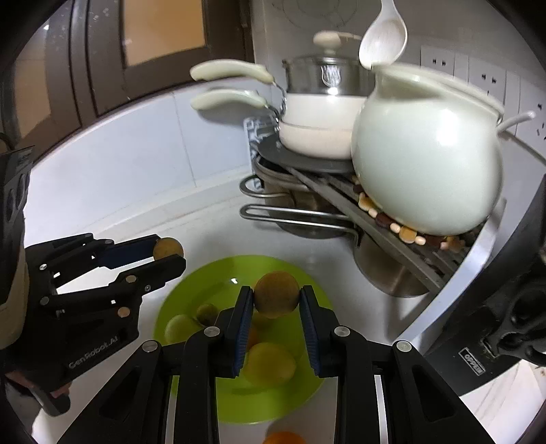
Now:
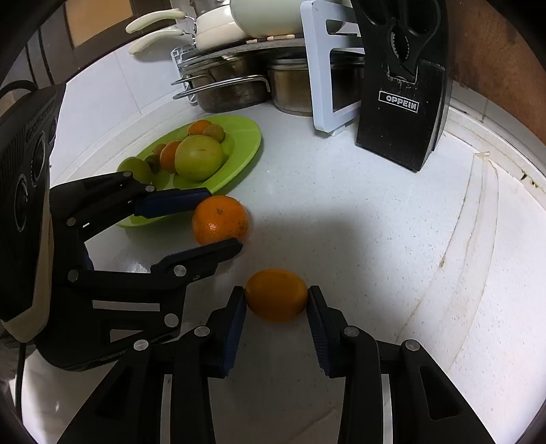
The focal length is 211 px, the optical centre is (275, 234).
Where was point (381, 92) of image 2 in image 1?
[465, 349]
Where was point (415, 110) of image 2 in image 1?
[478, 374]
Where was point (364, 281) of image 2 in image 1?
out of view
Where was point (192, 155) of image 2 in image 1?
[266, 377]
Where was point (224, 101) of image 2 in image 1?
[299, 227]
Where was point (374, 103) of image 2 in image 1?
[453, 351]
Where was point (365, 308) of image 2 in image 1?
out of view
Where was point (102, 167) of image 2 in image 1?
[142, 233]
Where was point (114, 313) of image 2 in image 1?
on the gripper
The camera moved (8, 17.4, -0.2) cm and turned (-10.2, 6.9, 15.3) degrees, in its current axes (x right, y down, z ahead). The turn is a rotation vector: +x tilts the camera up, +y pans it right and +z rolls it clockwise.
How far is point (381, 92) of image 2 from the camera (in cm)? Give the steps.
Same point in image 1: (465, 349)
Lens distortion: too large to triangulate
Depth ≈ 15.1 cm
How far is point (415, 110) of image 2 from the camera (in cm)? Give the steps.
Same point in image 1: (478, 374)
Lens distortion: too large to triangulate
Depth ≈ 13.6 cm
